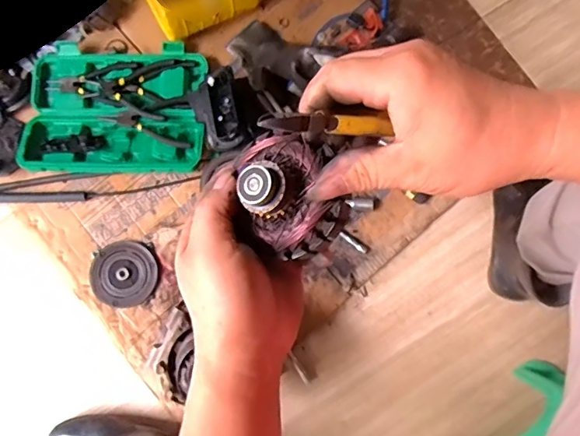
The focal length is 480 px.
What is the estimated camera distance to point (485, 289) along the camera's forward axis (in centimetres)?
77.8

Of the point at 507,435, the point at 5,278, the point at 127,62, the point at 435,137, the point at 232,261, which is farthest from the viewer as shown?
the point at 5,278

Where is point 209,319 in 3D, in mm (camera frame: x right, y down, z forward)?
(-44, 56, 265)

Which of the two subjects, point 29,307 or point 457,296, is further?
point 29,307

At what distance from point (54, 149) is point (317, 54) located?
463 mm

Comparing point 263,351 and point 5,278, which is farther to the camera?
point 5,278

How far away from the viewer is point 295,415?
73.3 cm

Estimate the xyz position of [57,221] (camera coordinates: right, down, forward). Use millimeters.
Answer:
(-392, 6, 813)

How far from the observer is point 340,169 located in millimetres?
256

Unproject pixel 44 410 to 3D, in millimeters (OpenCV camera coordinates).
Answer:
(-895, 702, 1764)

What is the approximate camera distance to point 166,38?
33.01 inches

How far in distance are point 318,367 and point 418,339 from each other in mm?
164

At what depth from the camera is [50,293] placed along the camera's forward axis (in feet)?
6.73

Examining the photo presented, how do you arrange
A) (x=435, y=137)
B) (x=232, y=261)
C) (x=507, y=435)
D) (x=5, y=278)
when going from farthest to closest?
(x=5, y=278)
(x=507, y=435)
(x=232, y=261)
(x=435, y=137)

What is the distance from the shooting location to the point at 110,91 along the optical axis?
0.83 meters

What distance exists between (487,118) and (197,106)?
2.009ft

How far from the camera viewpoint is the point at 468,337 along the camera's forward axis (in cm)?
76.2

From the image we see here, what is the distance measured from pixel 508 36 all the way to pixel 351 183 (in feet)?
2.44

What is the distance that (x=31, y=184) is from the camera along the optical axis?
825 millimetres

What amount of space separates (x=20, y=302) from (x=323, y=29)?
1.69 metres

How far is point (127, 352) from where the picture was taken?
0.77m

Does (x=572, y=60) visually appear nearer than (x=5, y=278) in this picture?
Yes

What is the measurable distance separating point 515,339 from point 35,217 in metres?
0.81
